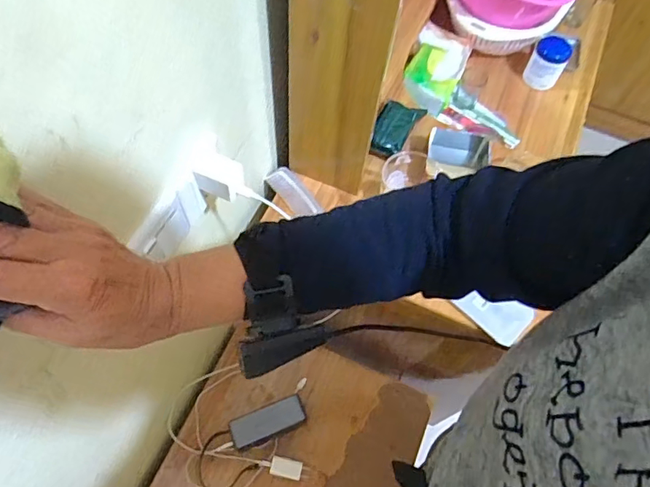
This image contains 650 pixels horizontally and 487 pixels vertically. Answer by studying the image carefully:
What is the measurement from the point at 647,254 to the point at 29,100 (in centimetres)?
38.0

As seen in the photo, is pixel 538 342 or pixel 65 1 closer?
pixel 65 1

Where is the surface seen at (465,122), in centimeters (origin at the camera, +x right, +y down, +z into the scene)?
(28.4, -24.4, 99.2)

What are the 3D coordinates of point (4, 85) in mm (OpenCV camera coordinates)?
(-193, -95, 296)

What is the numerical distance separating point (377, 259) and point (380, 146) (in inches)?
18.44

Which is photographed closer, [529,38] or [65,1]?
[65,1]

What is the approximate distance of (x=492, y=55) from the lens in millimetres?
1091

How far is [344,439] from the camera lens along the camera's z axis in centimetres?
84.8

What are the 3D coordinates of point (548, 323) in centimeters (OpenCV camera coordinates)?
(16.7, 6.0, 36.7)

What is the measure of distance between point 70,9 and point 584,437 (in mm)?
407

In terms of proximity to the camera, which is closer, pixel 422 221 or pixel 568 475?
pixel 568 475

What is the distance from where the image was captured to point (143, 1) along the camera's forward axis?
1.358 ft

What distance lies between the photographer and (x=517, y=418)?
31.7cm

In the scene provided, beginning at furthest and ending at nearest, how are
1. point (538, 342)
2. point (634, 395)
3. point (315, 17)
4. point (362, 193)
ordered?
1. point (362, 193)
2. point (315, 17)
3. point (538, 342)
4. point (634, 395)

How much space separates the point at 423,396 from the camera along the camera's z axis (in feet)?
2.997

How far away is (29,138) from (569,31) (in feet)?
3.886

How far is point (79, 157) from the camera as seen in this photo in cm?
38.5

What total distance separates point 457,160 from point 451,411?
671 millimetres

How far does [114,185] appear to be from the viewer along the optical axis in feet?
1.440

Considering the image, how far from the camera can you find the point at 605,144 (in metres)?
1.768

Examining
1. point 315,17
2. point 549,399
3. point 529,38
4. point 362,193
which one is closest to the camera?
point 549,399

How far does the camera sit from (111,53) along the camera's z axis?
374 millimetres

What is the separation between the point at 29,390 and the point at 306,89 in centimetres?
55.4
